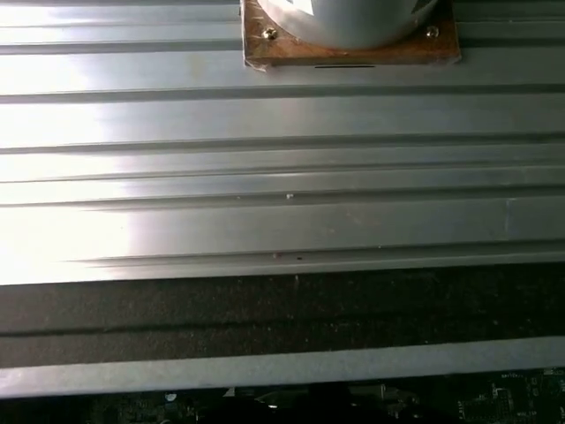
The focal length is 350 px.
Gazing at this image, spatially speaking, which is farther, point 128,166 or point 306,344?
point 128,166

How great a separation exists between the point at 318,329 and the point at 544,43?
1.072 ft

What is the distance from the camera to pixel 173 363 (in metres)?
0.058

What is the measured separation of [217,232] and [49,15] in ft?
0.689

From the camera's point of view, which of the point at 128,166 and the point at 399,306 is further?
the point at 128,166

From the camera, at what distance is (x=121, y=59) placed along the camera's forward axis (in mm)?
254

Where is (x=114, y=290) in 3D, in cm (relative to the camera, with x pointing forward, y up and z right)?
(5.8, -1.2, -2.8)

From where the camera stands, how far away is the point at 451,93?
10.18 inches

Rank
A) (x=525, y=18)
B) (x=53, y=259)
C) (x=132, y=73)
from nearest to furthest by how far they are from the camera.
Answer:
(x=53, y=259)
(x=132, y=73)
(x=525, y=18)

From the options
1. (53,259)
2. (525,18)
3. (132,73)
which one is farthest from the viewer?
(525,18)

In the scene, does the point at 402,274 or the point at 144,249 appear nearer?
the point at 402,274

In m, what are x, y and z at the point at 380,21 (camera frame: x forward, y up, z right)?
(0.237, 0.133, 0.067)

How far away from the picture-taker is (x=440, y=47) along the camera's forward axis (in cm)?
25.5

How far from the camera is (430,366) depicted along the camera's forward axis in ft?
0.206

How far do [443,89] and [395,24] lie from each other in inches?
2.36

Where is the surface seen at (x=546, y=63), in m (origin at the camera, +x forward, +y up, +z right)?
(0.267, 0.118, 0.203)

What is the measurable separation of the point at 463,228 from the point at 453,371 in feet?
0.672

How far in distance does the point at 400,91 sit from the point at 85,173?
0.764ft

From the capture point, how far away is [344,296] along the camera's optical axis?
2.35 inches

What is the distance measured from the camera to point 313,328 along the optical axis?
0.198ft

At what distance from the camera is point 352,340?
61mm

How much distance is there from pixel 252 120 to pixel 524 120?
0.203 metres

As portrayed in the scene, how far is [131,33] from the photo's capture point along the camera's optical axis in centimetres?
25.8
